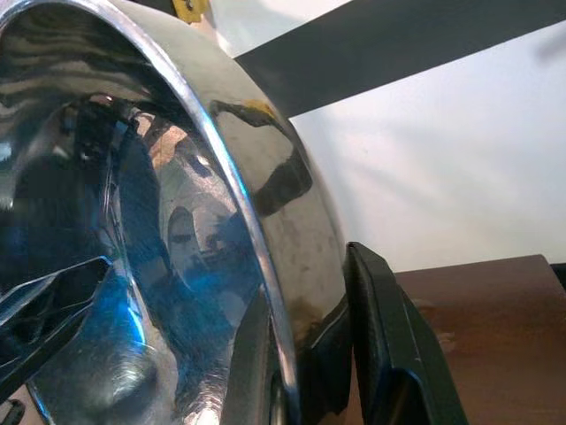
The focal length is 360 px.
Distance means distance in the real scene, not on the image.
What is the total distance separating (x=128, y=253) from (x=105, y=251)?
12mm

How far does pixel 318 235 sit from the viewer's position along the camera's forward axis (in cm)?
7.3

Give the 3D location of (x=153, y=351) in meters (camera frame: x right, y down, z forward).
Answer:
(-0.063, 0.069, 0.170)

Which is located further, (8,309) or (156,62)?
(8,309)

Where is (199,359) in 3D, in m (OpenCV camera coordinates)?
(-0.038, 0.068, 0.157)

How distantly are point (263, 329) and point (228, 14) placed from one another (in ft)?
2.844

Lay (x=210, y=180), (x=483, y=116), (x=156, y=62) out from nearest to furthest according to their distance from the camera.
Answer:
(x=156, y=62)
(x=210, y=180)
(x=483, y=116)

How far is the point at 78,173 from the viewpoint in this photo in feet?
0.521

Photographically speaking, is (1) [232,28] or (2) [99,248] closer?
(2) [99,248]

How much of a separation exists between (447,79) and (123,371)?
2.484ft

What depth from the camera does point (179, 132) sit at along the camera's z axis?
0.135 metres

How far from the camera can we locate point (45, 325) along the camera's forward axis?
0.159 meters

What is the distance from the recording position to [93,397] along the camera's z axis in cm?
16.5

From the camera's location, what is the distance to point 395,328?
69 mm

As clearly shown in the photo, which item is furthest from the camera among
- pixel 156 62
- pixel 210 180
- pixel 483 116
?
pixel 483 116

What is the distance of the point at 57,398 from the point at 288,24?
77.3cm

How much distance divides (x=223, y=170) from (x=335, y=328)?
0.040m

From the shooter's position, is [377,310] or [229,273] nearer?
[377,310]

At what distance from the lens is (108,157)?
0.508 feet

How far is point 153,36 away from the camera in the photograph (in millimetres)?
61

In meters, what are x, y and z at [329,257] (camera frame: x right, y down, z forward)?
(0.009, 0.011, 0.075)

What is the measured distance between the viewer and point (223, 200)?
134mm
